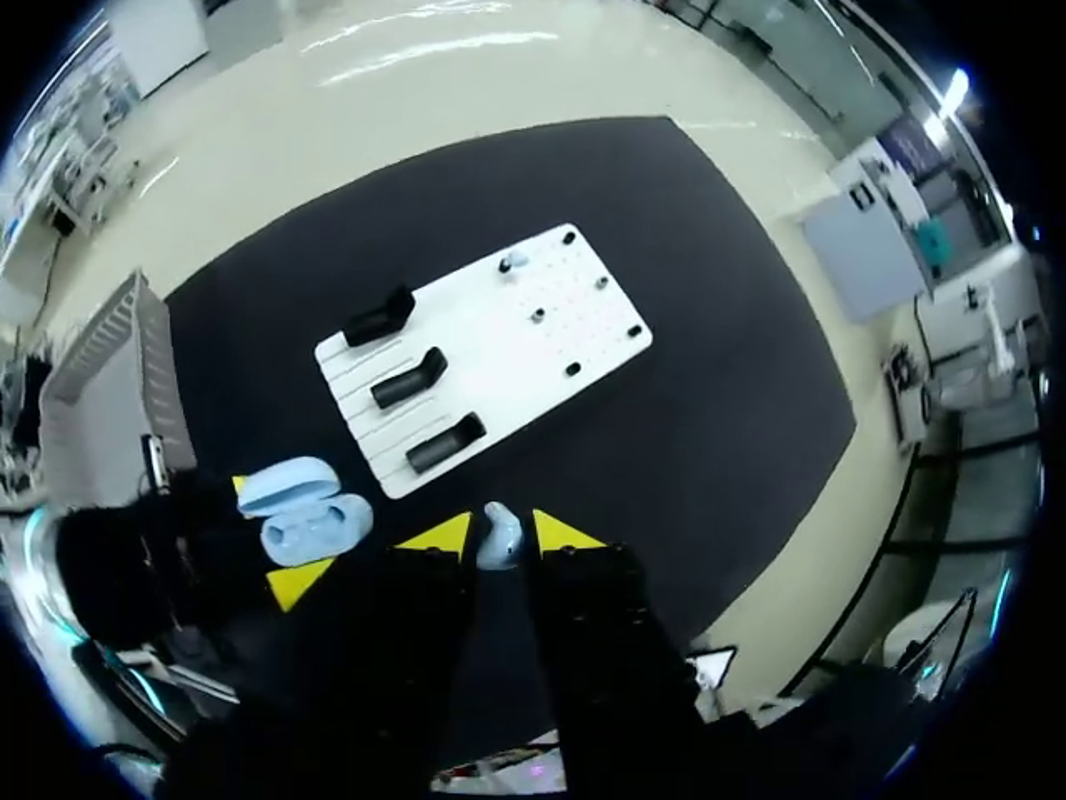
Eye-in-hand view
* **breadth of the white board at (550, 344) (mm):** 160
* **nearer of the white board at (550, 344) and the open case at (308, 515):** open case
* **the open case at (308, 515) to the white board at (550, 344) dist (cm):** 25.5
